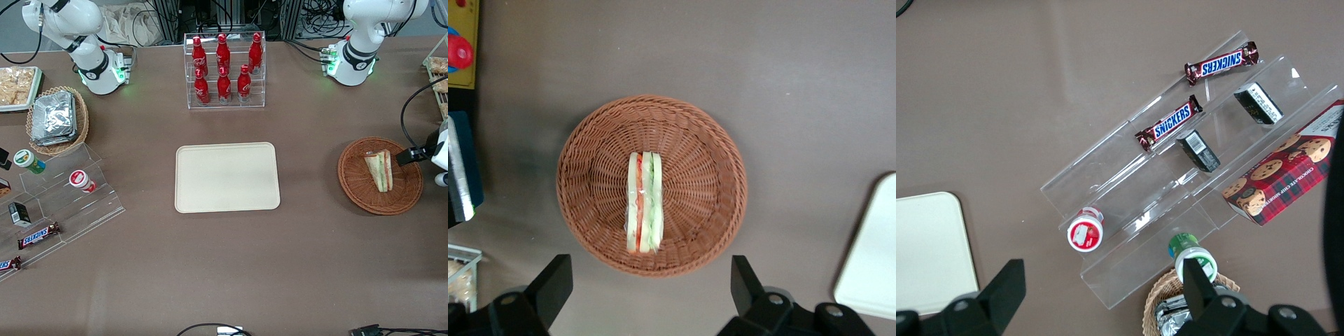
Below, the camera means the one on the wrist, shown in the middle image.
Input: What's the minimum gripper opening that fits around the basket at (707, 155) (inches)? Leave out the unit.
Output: 11
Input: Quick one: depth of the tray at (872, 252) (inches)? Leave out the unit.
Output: 18
